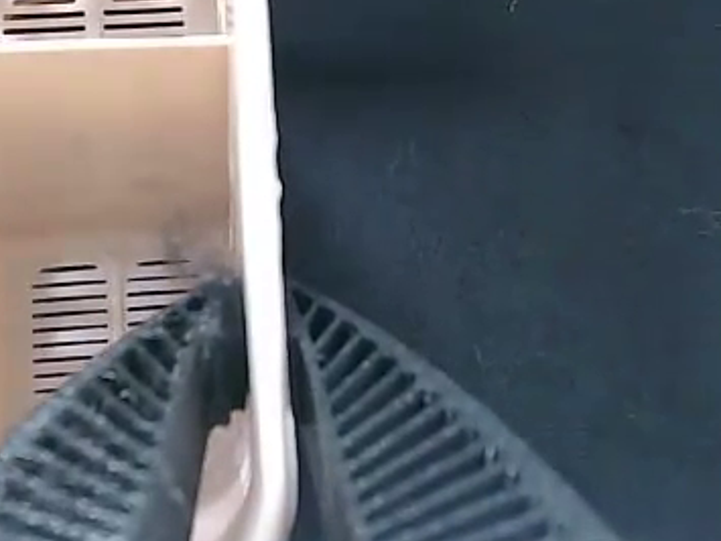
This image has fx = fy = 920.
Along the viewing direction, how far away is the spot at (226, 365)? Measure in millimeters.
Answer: Around 120 mm.
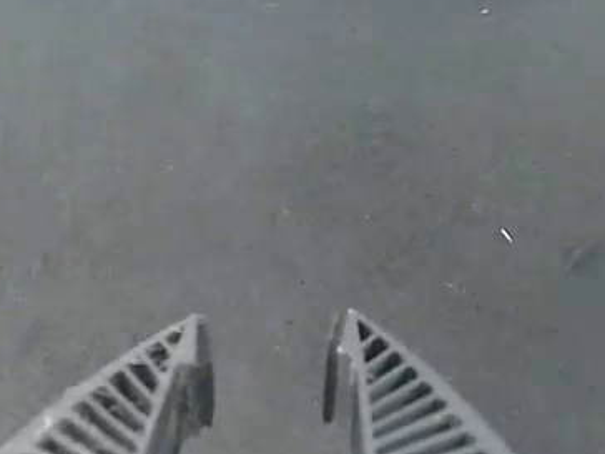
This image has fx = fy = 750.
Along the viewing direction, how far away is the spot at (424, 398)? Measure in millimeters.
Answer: Around 109 mm.
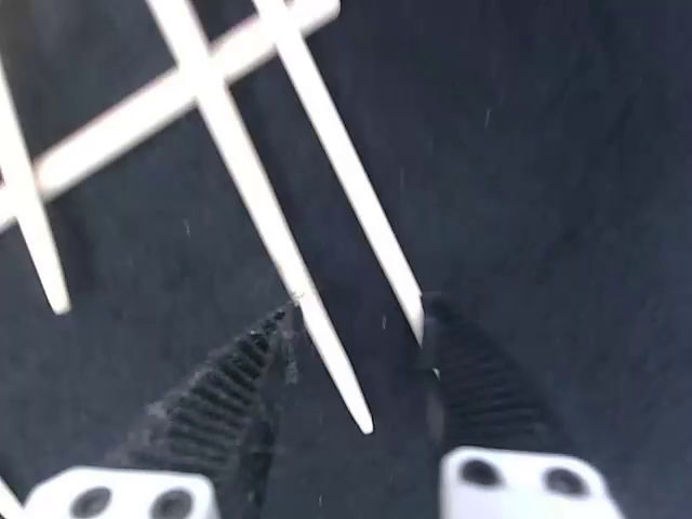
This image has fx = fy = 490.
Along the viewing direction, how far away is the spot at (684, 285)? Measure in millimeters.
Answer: Around 163 mm.
